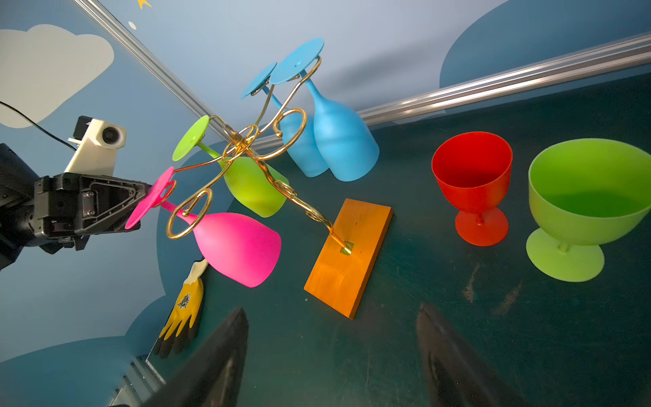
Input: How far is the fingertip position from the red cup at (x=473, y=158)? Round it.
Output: 32 cm
